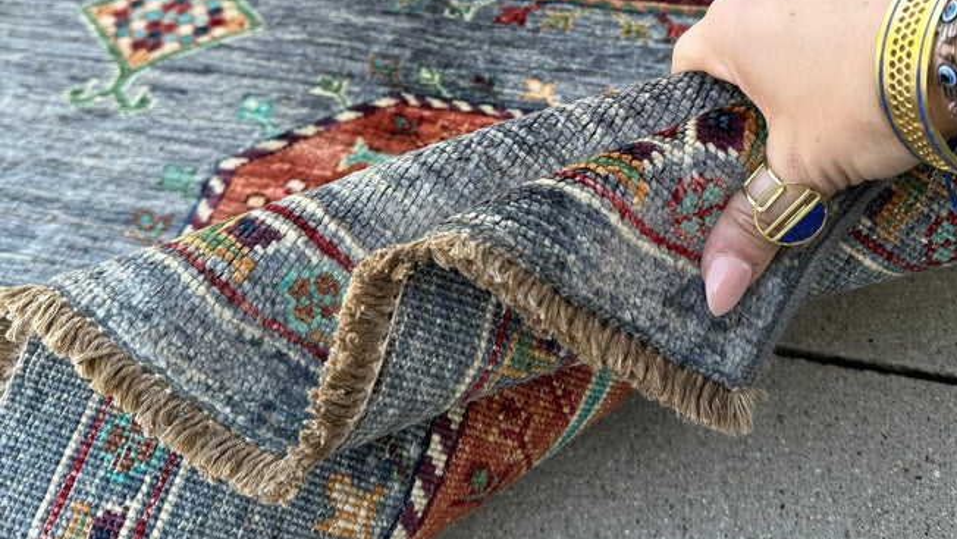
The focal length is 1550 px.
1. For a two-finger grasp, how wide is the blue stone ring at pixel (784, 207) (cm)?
2.2 cm
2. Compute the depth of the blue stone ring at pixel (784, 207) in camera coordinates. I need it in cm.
37.9 cm
